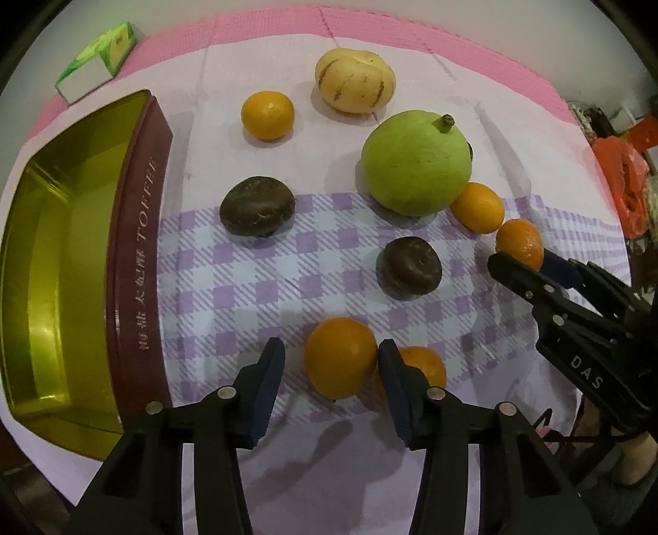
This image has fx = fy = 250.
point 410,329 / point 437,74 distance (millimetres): 296
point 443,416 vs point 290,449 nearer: point 443,416
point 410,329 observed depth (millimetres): 147
